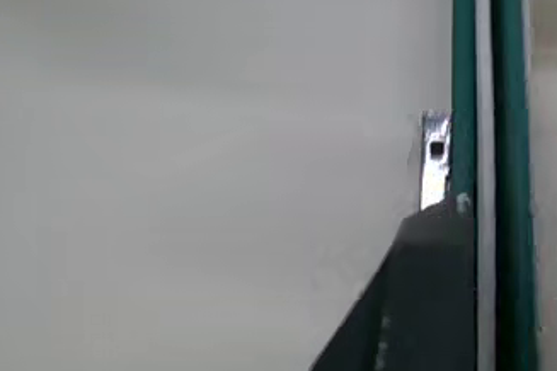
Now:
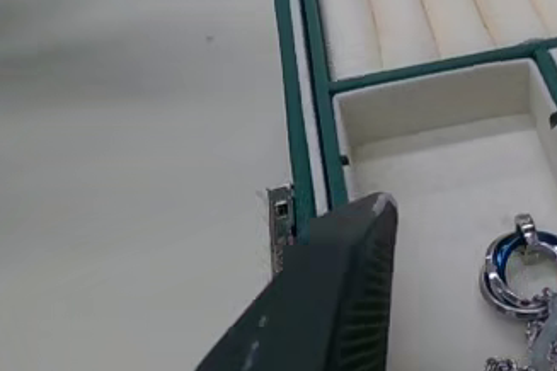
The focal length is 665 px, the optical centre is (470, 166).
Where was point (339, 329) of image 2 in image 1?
on the gripper
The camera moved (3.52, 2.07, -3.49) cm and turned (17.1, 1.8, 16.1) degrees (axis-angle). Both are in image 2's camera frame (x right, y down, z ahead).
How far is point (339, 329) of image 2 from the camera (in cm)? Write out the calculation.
Same point in image 1: it moves with the camera, so can't triangulate
Depth ≈ 6.5 cm
